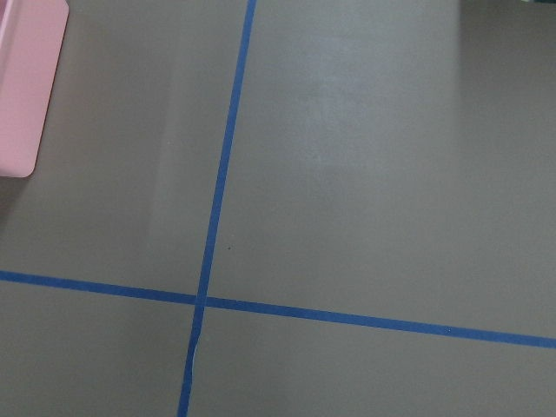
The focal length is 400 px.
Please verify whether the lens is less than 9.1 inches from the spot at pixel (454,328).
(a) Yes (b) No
b

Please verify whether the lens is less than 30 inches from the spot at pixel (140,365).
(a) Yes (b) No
a

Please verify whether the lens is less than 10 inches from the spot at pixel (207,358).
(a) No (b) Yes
a

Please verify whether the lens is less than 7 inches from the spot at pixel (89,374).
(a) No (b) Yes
a

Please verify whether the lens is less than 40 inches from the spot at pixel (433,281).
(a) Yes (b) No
a

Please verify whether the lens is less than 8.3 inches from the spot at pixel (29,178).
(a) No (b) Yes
a

